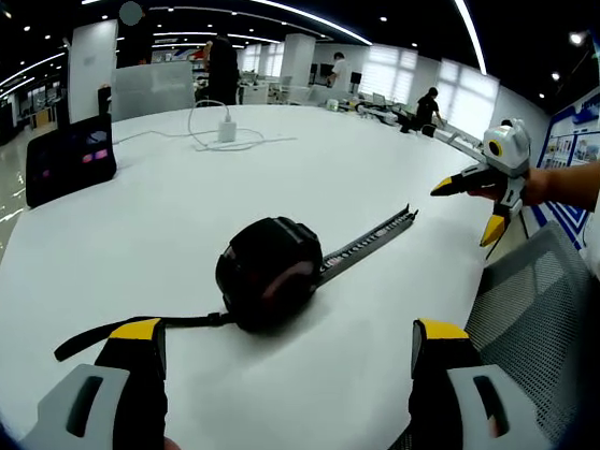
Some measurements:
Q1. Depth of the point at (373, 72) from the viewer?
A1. 4.850 metres.

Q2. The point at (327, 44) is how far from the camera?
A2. 5.355 metres.

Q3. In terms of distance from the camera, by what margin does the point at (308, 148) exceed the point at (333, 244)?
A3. 0.293 metres.

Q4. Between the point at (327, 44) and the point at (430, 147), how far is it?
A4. 6.657 metres.

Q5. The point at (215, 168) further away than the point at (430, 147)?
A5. No.

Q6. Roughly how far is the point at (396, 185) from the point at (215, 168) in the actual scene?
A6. 0.394 metres.

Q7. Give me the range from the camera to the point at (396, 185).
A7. 0.491 metres.

